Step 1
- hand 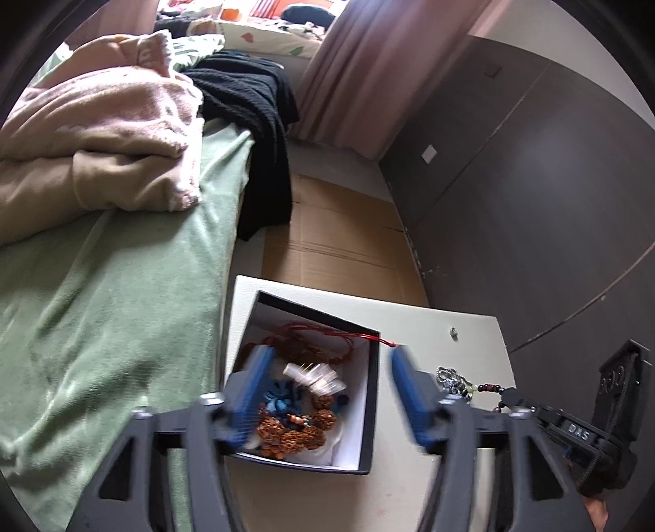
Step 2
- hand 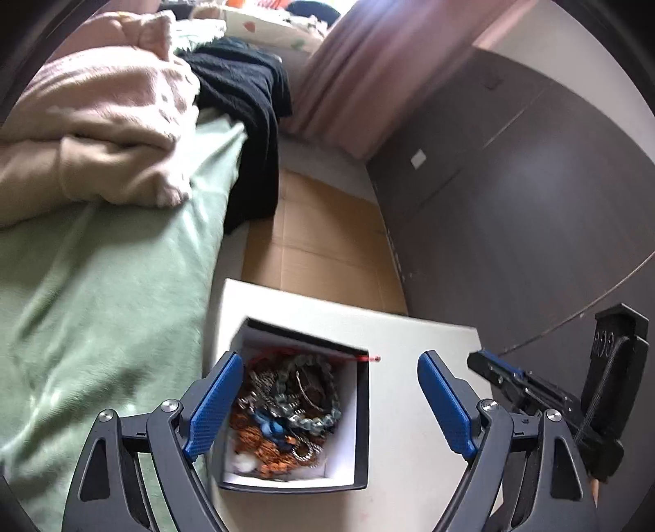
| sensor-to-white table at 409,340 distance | 13 inches |
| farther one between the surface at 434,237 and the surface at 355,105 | the surface at 355,105 |
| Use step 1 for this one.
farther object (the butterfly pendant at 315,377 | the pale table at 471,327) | the pale table |
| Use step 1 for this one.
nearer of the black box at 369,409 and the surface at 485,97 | the black box at 369,409 |
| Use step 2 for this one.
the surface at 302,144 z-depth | 53 inches |
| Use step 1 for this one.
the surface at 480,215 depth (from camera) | 32 inches |
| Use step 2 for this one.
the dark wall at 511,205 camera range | 27 inches |
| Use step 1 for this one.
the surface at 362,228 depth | 44 inches |
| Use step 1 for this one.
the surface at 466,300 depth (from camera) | 33 inches |
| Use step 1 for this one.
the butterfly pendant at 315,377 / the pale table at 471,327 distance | 11 inches |
